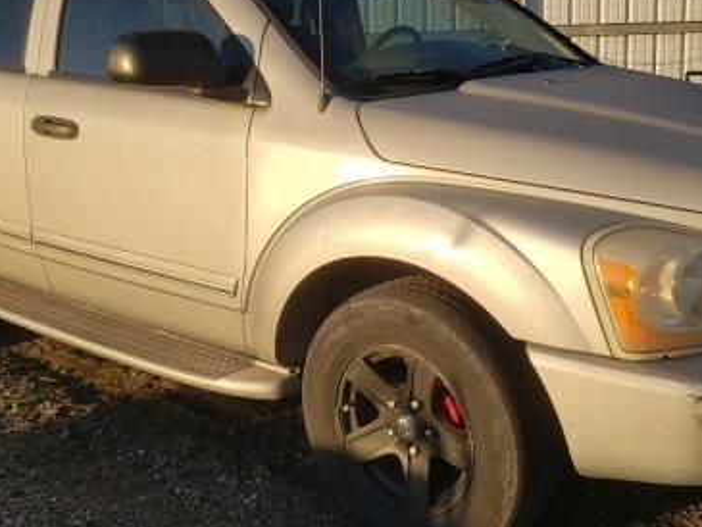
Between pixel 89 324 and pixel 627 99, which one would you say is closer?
pixel 627 99

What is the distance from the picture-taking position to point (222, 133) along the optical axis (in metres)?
3.38

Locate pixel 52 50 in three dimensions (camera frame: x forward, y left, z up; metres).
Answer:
(4.04, 1.16, 0.83)

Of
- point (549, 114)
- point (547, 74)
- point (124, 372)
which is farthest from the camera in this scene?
point (124, 372)

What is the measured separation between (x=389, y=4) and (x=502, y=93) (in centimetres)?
83

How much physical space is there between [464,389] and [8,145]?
227 cm

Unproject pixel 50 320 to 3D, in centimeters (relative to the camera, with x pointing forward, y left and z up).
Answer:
(414, 119, -23)

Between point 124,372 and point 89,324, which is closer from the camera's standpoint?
point 89,324

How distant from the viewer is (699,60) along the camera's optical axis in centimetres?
1111

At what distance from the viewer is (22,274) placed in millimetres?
4350

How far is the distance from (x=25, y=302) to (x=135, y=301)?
0.76 metres

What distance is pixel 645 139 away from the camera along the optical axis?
114 inches

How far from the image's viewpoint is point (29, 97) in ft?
13.2

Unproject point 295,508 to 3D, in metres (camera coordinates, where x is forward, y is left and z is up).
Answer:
(3.41, 0.18, -0.80)

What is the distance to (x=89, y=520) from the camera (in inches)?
132

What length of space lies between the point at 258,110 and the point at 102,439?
1.52 metres

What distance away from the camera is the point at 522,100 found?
10.5 ft

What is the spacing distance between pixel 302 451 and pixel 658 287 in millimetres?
1751

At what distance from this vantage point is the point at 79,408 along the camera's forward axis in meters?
4.33

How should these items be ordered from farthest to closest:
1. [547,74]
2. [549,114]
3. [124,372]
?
1. [124,372]
2. [547,74]
3. [549,114]

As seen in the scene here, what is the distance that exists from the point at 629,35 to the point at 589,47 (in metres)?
0.45

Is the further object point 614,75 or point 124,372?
point 124,372

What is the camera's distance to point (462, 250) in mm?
2744
